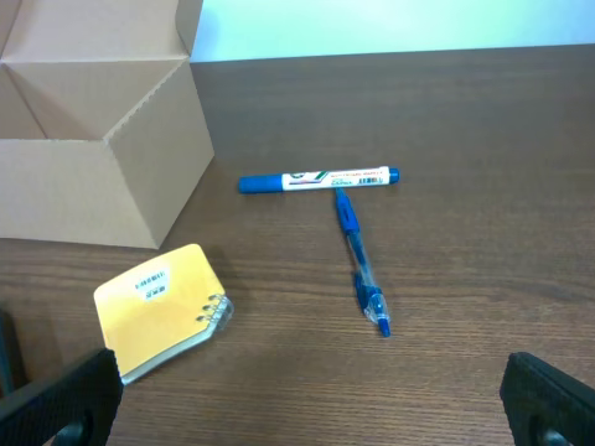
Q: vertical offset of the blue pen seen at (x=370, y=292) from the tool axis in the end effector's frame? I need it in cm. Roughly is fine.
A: 8 centimetres down.
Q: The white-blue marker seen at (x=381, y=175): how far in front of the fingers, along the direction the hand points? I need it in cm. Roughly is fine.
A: Approximately 26 centimetres.
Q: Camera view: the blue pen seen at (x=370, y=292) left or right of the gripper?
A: Right.
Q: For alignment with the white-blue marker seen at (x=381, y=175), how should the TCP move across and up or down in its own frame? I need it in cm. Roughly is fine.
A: 6 centimetres to the right, 4 centimetres down.
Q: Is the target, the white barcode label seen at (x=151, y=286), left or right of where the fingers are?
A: Left.
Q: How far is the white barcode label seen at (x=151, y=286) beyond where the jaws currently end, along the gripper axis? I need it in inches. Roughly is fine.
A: Approximately 6 inches.
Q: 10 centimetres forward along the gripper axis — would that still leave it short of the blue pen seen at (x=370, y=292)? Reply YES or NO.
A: YES.
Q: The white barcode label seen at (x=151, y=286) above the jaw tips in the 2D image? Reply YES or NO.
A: YES.
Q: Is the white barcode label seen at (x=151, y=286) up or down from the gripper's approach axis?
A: Down.
